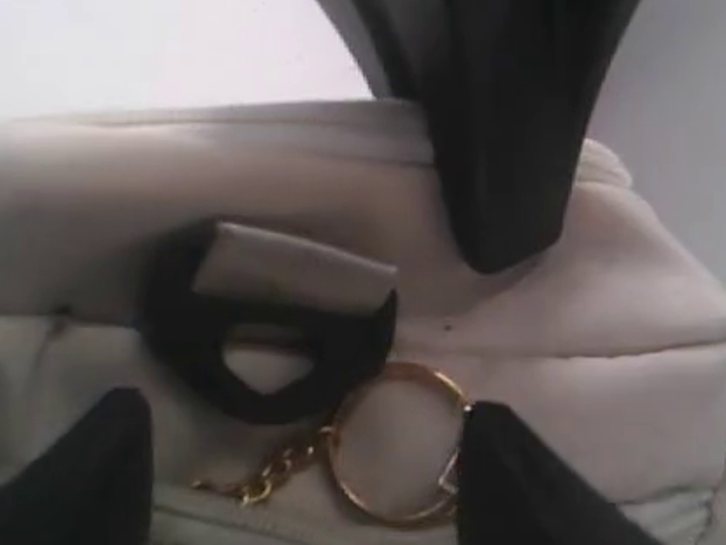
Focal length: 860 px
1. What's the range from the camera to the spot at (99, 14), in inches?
approx. 13.7 inches
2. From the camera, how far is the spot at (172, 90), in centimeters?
approx. 35.8 centimeters
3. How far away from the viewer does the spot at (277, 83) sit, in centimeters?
approx. 40.3 centimeters
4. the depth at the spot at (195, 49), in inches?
approx. 14.8 inches
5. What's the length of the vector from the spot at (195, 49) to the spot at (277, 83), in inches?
approx. 1.7 inches
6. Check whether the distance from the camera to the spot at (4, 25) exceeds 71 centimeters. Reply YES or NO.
NO
